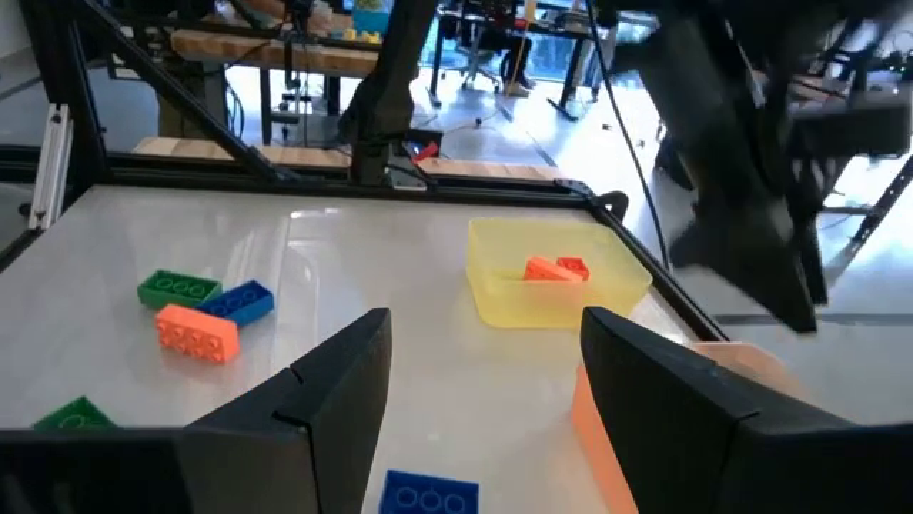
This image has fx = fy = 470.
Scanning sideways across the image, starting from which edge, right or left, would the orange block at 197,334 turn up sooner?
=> left
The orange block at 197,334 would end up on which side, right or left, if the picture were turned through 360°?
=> left
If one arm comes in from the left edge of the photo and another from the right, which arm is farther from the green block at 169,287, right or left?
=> right
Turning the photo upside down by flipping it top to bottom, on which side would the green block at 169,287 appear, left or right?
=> left
